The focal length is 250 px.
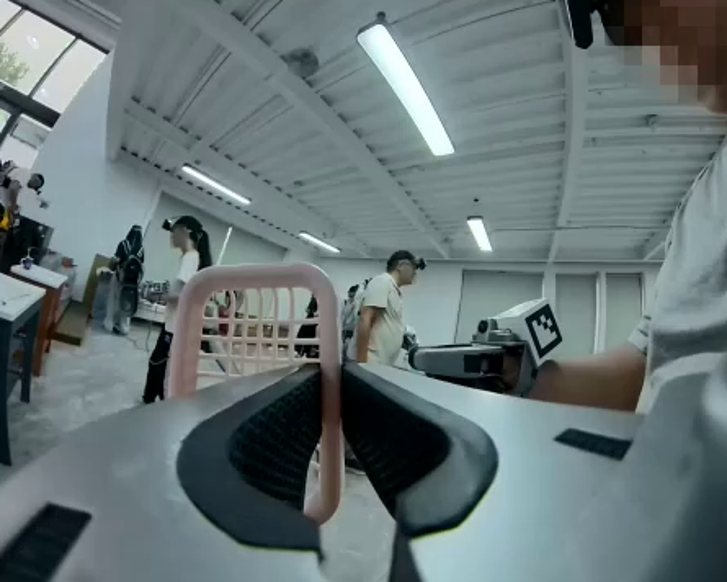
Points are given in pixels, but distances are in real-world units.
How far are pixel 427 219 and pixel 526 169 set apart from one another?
5.658 ft

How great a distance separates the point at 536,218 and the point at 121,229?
21.937ft

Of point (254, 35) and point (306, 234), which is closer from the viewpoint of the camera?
point (254, 35)

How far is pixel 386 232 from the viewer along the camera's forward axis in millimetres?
4609

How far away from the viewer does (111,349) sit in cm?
210.6

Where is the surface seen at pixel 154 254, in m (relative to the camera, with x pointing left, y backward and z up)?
(3.908, -3.629, 0.548)

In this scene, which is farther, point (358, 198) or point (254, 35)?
point (358, 198)

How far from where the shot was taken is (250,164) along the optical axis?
2887 millimetres

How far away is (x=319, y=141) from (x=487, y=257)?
3951mm

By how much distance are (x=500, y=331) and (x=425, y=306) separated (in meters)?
4.99

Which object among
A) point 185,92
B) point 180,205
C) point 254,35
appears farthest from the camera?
point 180,205

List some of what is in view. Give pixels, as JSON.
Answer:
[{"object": "slatted dish", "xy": [255, 316]}]

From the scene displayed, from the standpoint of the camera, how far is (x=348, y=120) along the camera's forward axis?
1.92 metres

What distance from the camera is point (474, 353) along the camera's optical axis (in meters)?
0.28

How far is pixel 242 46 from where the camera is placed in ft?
3.37

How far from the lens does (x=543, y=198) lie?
256.4cm

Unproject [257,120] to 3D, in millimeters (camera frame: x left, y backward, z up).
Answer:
(1071, -2004, 1754)

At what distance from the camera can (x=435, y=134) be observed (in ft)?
5.18
